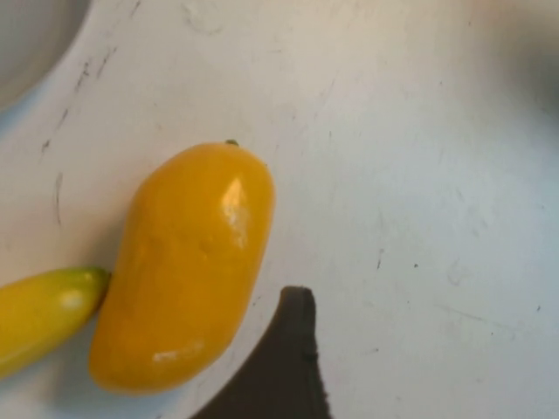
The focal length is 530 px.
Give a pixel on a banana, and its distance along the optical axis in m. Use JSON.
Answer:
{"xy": [44, 311], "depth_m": 0.215}

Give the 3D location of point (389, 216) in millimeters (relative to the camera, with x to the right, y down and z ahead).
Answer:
(68, -3, 319)

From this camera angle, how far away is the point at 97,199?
0.261 m

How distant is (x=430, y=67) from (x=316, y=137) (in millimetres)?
96

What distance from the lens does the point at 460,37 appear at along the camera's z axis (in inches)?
14.00

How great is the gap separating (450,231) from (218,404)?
287 mm

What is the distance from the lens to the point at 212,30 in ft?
0.990

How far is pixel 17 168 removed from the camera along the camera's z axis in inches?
9.90

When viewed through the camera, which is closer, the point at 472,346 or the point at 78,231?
the point at 78,231

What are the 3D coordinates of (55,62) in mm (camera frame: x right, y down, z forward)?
(-107, -77, 260)

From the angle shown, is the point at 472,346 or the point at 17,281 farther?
the point at 472,346

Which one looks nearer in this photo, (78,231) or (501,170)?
(78,231)

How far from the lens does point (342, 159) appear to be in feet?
1.032

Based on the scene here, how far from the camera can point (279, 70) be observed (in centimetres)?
31.2

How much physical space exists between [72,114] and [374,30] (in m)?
0.190

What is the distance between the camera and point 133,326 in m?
0.209

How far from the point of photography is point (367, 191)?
12.48 inches

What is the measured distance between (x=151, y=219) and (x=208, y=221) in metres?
0.023
